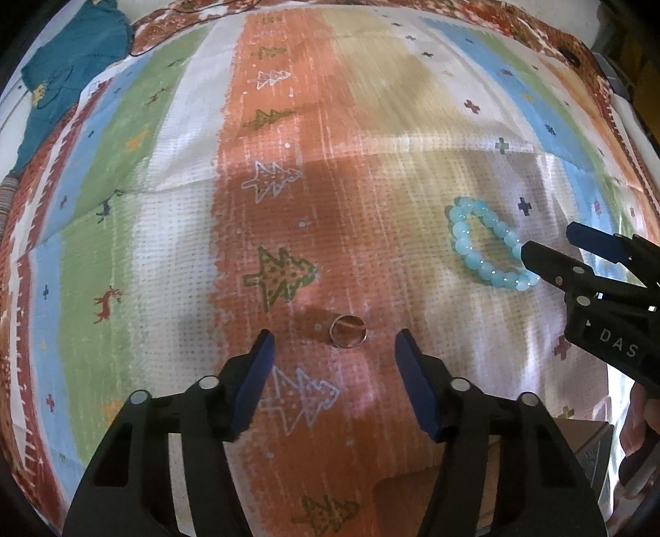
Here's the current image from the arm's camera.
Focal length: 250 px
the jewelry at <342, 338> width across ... 0.8 in
